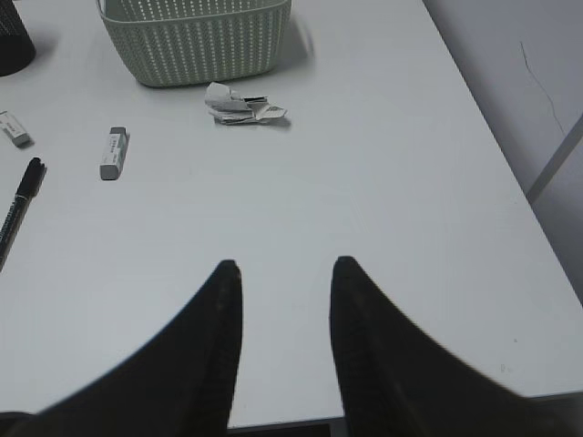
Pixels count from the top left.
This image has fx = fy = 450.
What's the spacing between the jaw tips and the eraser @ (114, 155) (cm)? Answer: 37.7 centimeters.
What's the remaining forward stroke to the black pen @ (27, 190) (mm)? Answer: 295 millimeters.
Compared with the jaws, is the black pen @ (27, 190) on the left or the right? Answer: Left.
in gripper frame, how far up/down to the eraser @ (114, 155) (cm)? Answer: 6.9 centimeters down.
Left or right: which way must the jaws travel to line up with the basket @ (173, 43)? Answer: Left.
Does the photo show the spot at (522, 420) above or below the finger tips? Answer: Below.
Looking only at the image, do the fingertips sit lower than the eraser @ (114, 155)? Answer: Yes.
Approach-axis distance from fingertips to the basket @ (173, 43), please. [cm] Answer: 40.4 centimeters.
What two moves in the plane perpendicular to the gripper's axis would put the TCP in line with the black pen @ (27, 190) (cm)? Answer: 23.8 centimeters to the left, 9.1 centimeters down.
